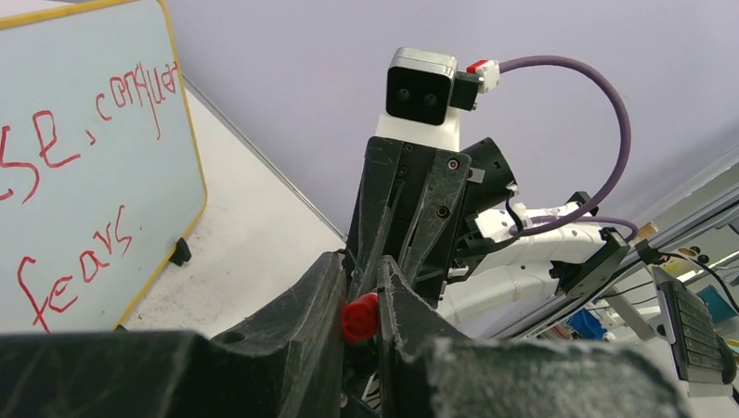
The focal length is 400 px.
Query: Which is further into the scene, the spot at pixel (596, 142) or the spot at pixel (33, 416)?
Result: spot at pixel (596, 142)
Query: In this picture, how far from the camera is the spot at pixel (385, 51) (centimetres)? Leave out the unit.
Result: 73.8
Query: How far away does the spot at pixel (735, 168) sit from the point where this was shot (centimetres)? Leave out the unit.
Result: 62.3
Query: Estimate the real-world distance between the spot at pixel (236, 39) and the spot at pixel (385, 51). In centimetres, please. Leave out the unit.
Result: 31.7
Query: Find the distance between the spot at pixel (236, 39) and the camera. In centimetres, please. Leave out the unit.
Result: 82.1
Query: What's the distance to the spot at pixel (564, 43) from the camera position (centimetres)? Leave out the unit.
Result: 64.6
